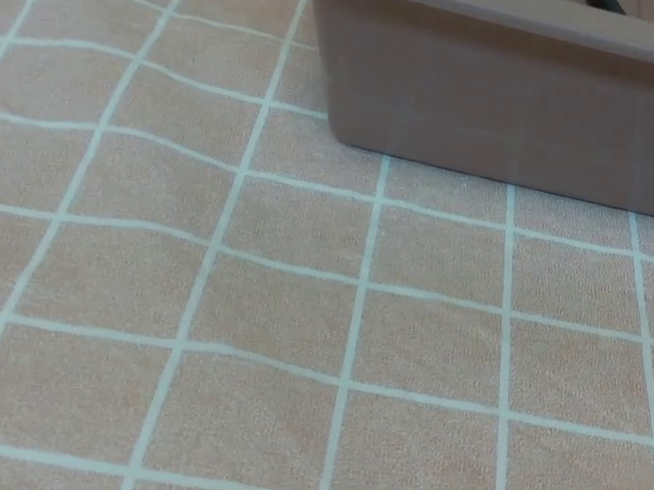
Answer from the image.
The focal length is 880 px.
Input: Distance of the spot at column 497, row 35 from the lens?
A: 26 centimeters B: 12 centimeters
Output: A
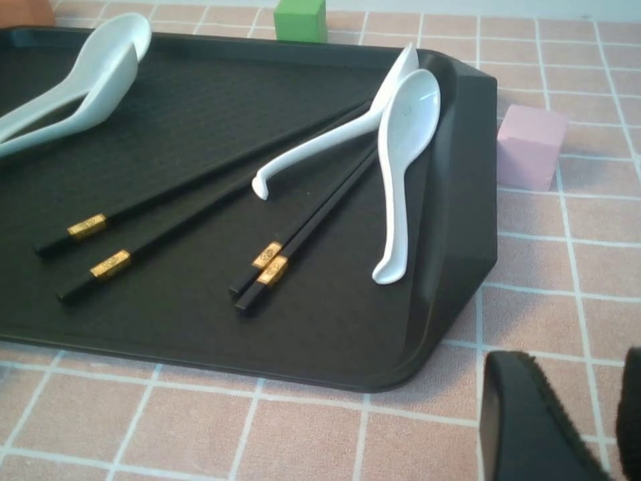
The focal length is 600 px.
Input: Distance of the spot at column 543, row 314 from the lens?
A: 47 centimeters B: 12 centimeters C: 30 centimeters D: 19 centimeters
Output: C
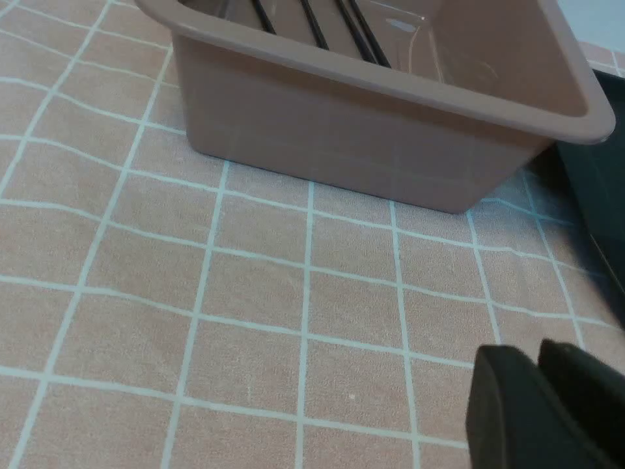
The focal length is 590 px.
Input: Distance of the spot at column 482, row 73 from the lens?
A: 40 centimeters B: 64 centimeters
Output: A
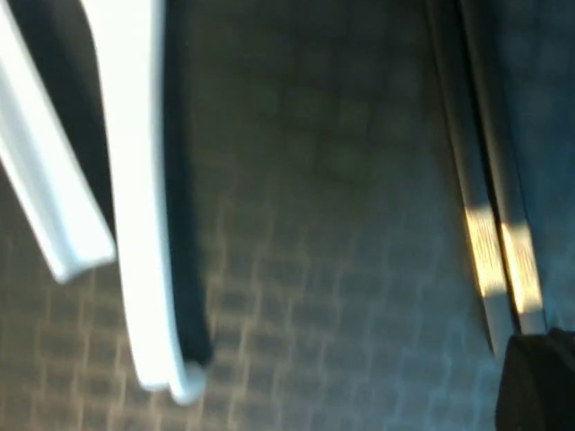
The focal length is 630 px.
Input: Distance of the spot at column 312, row 108 from the lens?
A: 115 centimeters B: 58 centimeters C: 15 centimeters D: 30 centimeters
Output: C
